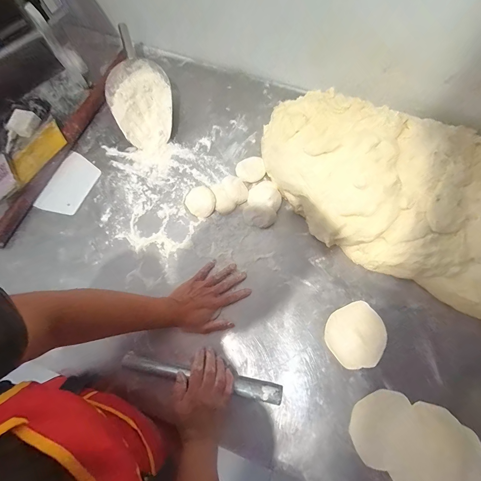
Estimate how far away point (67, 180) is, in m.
0.61
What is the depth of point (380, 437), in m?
0.47
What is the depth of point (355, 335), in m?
0.52
